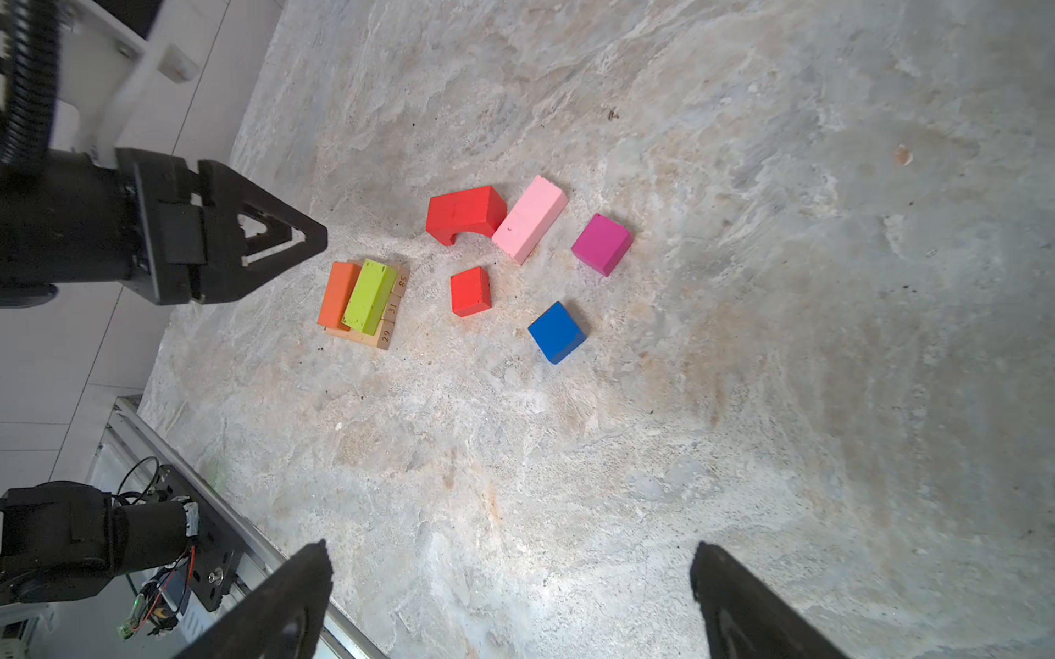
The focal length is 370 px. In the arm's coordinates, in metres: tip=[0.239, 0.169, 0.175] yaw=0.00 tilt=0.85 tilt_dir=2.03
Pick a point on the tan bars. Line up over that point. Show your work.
Tan bars: at (393, 311)
Spot straight below the gripper: (620, 505)
Gap right in the image ≈ -0.195 m
Gap up in the image ≈ 0.155 m
Image right, in the arm's axes = (cos(yaw), sin(yaw)) = (cos(0.00), sin(0.00)) = (1.000, 0.000)
Image up, in the arm's axes = (-sin(yaw), cos(yaw)) = (0.000, 1.000)
Move = gap right × image right + gap up × image up = -0.195 × (1.000, 0.000) + 0.155 × (0.000, 1.000) = (-0.195, 0.155) m
Goal = tip + move = (0.239, 0.169) + (-0.195, 0.155) = (0.044, 0.324) m
Distance to move = √((-0.195)² + 0.155²) = 0.249 m
Lined up to begin with (within 0.02 m)? 0.249 ≥ 0.02, so no
